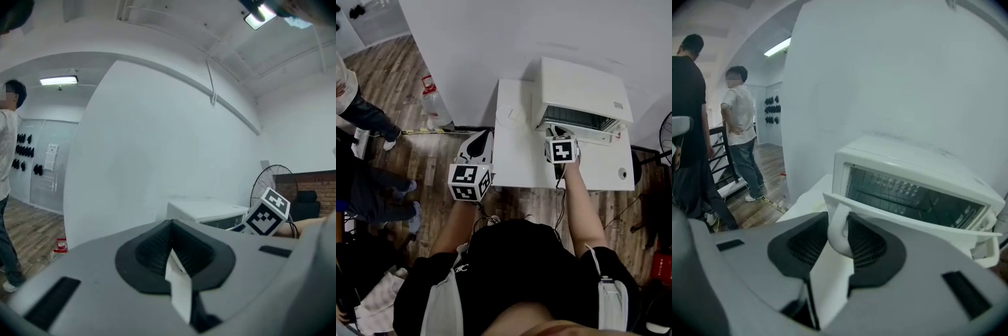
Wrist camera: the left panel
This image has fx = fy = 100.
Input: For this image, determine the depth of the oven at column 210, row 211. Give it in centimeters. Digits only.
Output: 39.5
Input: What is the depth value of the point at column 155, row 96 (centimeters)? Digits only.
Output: 66.3
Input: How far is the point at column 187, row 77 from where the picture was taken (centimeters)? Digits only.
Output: 75.8
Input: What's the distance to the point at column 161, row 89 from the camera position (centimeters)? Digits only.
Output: 68.8
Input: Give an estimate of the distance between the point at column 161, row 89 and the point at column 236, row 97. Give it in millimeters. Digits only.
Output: 1157
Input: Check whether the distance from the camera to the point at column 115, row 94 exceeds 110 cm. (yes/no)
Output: no
